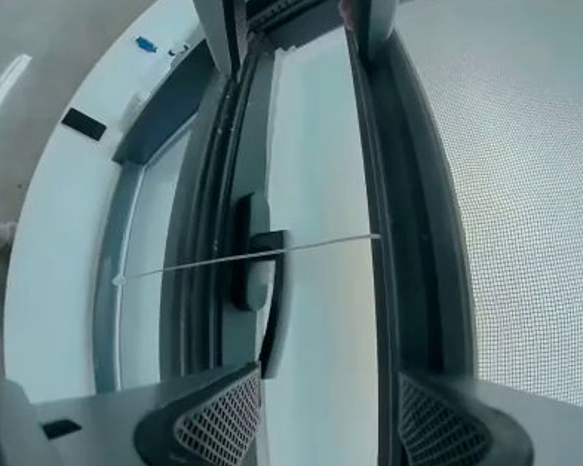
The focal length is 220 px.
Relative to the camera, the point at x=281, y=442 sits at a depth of seventeen centimetres.
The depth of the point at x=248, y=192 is twenty-five centimetres.
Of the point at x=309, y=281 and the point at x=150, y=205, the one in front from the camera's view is the point at x=309, y=281.
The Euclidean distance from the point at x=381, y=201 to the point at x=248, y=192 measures eighteen centimetres.
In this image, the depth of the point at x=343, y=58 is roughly twenty-eight centimetres.
